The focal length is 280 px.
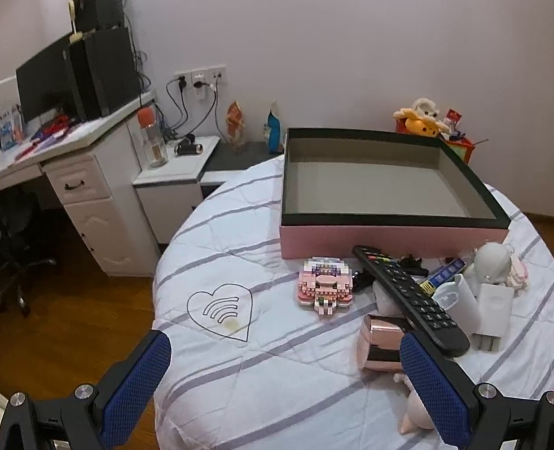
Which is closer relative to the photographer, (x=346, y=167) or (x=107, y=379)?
(x=107, y=379)

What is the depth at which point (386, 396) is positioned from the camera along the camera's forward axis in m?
0.176

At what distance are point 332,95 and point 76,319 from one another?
5.244 ft

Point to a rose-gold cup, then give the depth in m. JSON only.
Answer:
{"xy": [380, 343], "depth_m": 0.180}

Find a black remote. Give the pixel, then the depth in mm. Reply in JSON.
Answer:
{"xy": [411, 301], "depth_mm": 189}

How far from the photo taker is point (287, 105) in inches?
46.60

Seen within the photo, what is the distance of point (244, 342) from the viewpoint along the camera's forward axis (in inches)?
8.75

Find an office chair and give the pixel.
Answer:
[7, 244]

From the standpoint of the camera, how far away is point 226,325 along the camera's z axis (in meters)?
0.235

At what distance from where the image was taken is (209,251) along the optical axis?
308 millimetres

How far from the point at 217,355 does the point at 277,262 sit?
0.118m

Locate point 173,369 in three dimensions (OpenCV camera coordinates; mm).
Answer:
(-92, 124, 205)

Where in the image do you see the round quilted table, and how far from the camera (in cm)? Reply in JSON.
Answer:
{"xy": [272, 388], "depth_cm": 18.9}

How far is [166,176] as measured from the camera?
1033mm

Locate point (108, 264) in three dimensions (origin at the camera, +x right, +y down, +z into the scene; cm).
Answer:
(-81.4, 17.0, 114.8)

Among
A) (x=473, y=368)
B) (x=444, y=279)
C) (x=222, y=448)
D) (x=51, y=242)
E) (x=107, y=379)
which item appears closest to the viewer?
(x=107, y=379)

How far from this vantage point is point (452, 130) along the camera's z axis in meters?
1.055

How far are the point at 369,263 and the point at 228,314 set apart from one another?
138 millimetres

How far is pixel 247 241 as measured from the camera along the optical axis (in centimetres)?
31.9

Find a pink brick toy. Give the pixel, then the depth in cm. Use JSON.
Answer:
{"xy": [326, 285], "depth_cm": 24.1}

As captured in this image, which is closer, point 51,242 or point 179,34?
point 179,34

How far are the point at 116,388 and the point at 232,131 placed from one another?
1.204m
